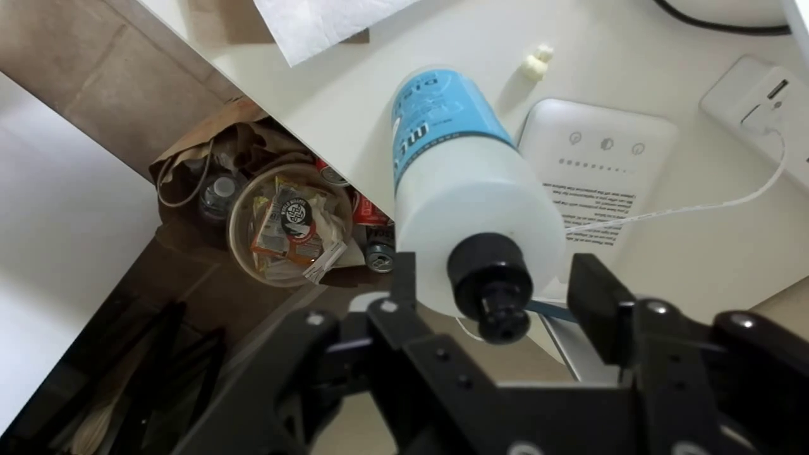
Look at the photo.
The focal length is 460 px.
To grasp the bottle at (217, 196), the gripper must open about 48 millimetres.
